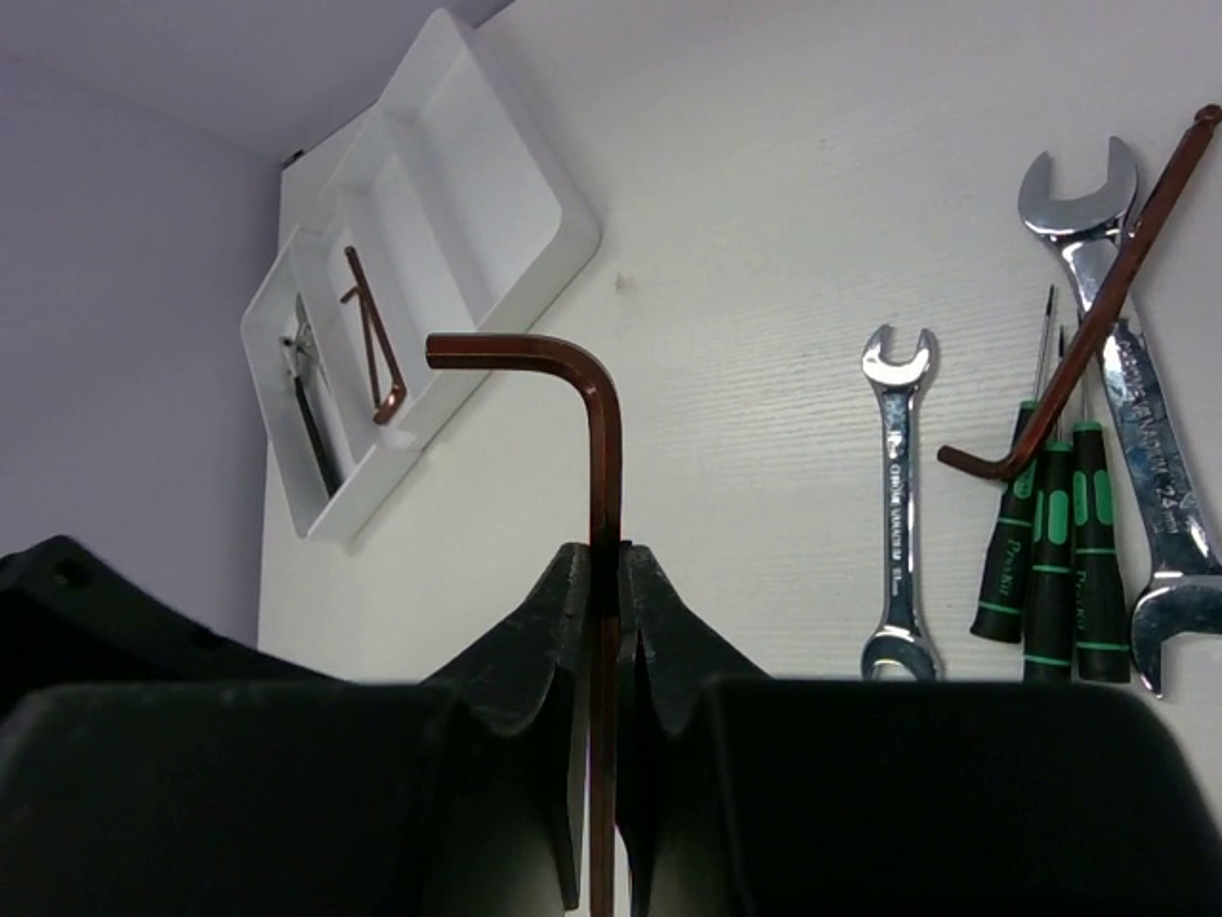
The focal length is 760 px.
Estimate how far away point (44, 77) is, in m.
0.688
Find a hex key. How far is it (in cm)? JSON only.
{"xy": [451, 352], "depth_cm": 13.5}
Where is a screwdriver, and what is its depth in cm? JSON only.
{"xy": [1007, 558], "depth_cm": 29.4}
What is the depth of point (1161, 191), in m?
0.277
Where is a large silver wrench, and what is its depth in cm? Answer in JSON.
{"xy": [1180, 600], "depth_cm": 26.3}
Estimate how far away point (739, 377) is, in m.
0.401
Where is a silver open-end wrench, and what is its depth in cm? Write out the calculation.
Location: (898, 644)
Edge pixels: (900, 365), (900, 667)
Apparent span = 667 - 365 = 302 px
Physical span ≈ 13.4 cm
Distance from the camera = focal length · physical span / apparent span = 760 · 13.4 / 302 = 33.7 cm
